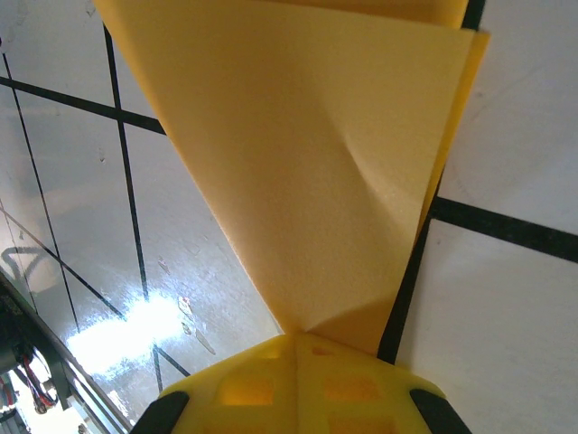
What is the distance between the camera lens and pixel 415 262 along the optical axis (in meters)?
0.07

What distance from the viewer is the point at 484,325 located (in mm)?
60

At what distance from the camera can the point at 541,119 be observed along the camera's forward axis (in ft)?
0.15

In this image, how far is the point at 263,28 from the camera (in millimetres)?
64

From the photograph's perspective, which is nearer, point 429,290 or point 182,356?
point 429,290

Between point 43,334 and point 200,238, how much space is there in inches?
11.99

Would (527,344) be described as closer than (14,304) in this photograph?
Yes

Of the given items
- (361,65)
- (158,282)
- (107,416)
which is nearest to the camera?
(361,65)

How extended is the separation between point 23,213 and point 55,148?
4.20 inches

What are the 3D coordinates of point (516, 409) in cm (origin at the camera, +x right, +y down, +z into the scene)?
(4.0, 3.3, 6.1)

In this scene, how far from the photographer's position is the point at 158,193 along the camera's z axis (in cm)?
11.5

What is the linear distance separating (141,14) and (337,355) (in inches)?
3.50

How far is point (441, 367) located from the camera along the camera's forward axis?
6.8 cm

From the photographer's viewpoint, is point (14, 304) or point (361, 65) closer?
point (361, 65)

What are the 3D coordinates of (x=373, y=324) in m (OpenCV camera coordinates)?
(0.018, 0.022, 0.074)

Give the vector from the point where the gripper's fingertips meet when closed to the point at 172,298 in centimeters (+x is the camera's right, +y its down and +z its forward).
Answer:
(-4.6, -0.5, 4.0)

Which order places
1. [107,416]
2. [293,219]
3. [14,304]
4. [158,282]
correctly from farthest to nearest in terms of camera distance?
[14,304]
[107,416]
[158,282]
[293,219]

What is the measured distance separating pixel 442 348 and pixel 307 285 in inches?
1.18

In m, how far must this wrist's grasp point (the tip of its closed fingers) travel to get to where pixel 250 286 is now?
0.02

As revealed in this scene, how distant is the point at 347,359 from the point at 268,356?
0.02 metres

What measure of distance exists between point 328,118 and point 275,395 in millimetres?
49

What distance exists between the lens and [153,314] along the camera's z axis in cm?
14.8

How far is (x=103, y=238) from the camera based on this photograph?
157mm

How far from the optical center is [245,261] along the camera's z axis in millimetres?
93

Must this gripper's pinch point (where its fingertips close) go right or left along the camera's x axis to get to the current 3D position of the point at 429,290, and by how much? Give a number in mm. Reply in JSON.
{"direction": "right", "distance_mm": 24}

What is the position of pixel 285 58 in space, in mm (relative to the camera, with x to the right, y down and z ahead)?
(-1, -29, 64)

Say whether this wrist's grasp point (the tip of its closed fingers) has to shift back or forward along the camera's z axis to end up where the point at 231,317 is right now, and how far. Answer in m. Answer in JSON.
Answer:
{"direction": "forward", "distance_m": 0.017}
